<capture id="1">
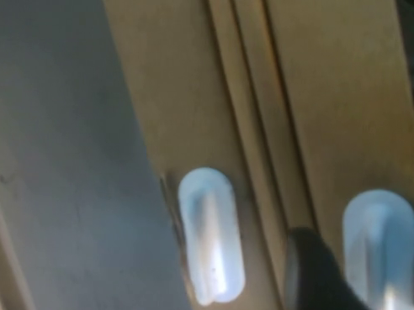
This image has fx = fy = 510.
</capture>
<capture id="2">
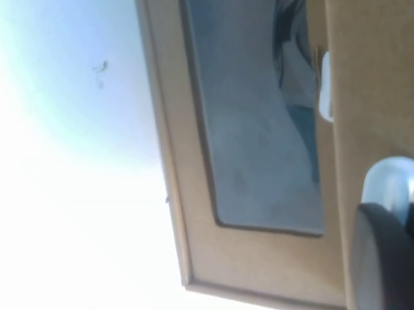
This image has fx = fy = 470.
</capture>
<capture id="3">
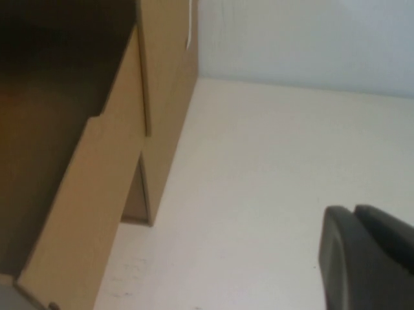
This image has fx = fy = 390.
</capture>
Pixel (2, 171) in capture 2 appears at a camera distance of 8.6 inches.
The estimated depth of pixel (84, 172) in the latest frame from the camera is 10.1 inches.
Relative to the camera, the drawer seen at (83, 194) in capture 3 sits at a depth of 10.2 inches.
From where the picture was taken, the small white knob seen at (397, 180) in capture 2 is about 4.7 inches away.
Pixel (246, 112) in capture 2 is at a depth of 11.4 inches.
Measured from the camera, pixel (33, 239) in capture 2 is 9.2 inches away.
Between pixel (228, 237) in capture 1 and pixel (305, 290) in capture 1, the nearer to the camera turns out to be pixel (305, 290) in capture 1.
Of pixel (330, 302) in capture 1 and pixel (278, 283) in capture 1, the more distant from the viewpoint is pixel (278, 283) in capture 1.
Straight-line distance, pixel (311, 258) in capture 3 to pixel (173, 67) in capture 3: 11.1 inches.
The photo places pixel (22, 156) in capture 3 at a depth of 15.0 inches.
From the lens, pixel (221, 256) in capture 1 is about 5.5 inches away.
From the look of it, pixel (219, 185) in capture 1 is 5.3 inches from the camera.
